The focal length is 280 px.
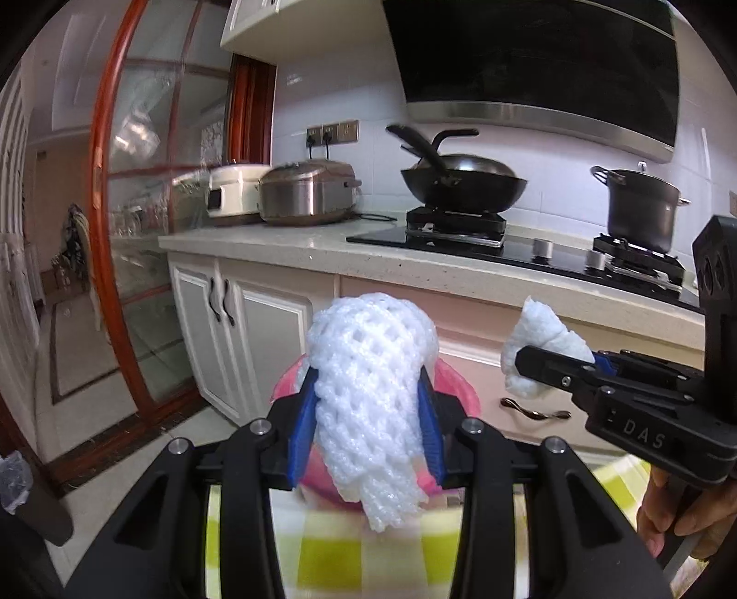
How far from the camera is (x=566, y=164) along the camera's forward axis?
2.130 ft

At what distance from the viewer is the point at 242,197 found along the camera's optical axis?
86.8 centimetres

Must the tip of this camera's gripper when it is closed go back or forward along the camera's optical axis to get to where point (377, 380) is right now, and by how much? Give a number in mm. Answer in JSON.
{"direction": "back", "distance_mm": 43}

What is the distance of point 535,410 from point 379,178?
0.896 metres

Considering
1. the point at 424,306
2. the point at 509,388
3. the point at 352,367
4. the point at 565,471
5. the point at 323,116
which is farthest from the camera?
the point at 323,116

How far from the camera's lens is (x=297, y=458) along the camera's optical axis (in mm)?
71

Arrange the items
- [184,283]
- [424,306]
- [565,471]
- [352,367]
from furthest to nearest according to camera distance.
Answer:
1. [184,283]
2. [424,306]
3. [352,367]
4. [565,471]

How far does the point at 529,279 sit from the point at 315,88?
1190 millimetres

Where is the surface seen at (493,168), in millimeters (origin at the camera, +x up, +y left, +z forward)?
(280, -262, 502)

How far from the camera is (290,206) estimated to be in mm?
763

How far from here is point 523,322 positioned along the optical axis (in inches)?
5.81

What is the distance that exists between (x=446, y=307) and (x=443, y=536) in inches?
11.85

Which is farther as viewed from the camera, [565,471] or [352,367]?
[352,367]

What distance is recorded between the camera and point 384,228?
71.5 centimetres

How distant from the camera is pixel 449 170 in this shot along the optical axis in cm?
46.8

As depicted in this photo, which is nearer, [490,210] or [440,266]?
[440,266]

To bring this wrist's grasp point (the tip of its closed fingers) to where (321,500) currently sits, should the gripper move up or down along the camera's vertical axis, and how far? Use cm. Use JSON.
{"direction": "down", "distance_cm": 17.4}

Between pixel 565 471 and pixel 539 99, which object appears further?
pixel 539 99

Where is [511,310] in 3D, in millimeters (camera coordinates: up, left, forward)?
(-9, -194, 351)

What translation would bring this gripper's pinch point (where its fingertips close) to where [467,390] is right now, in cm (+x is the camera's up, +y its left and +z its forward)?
(-7.0, -12.0, 18.4)

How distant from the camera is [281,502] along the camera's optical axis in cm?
24.0

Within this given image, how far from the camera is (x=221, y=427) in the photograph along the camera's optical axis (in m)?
1.020

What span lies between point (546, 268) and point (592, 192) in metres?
0.607

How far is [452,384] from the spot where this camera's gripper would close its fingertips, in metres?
0.246

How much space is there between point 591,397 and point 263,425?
0.426ft

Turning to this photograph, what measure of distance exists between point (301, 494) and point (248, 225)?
870 mm

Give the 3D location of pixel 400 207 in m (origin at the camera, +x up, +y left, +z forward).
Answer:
(0.342, -0.117, 0.968)
